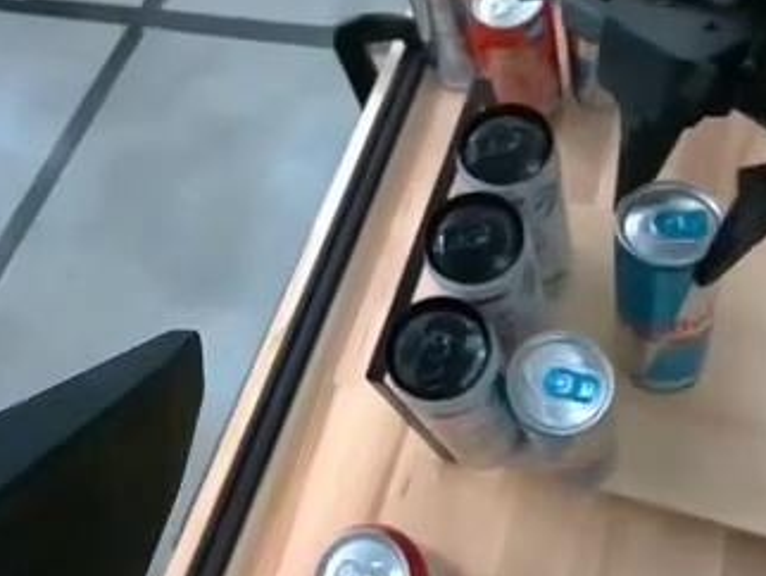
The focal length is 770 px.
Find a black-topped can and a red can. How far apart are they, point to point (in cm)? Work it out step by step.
Black-topped can: at (481, 260), depth ≈ 39.9 cm
Red can: at (512, 34), depth ≈ 57.3 cm
Gap across the image ≈ 16.6 cm
Depth gap = 57.3 − 39.9 = 17.4 cm
Straight-line distance = √(gap across the image² + depth gap²) = √(16.6² + 17.4²) = 24.0 cm
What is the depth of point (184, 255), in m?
1.77
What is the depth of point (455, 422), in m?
0.39
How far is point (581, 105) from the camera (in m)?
0.68
